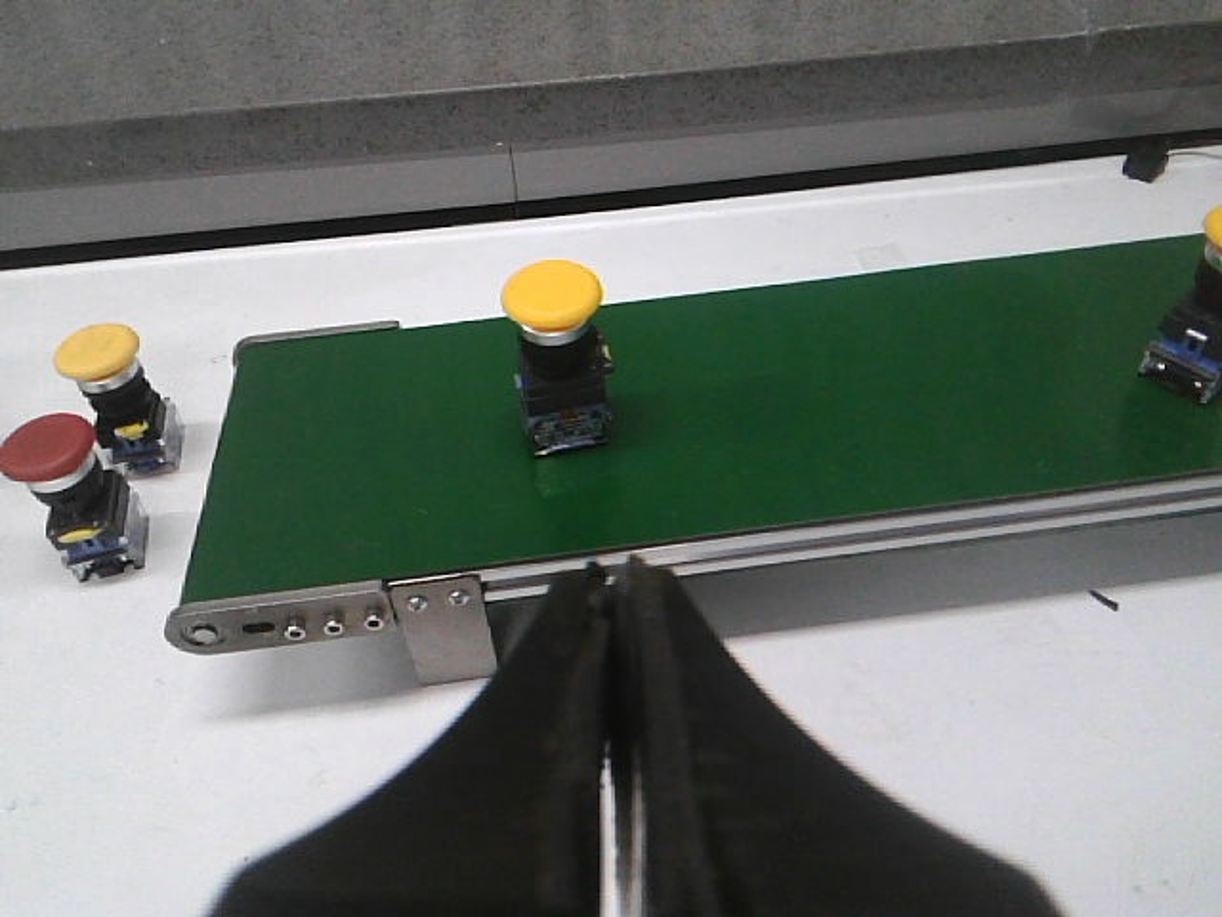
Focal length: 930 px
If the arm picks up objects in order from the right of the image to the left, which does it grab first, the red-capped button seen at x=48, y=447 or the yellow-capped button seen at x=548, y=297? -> the yellow-capped button
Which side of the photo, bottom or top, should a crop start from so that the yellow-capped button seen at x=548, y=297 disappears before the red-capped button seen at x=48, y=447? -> top
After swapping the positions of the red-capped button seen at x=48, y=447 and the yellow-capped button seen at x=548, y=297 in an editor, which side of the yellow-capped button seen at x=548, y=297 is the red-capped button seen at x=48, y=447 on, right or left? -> right
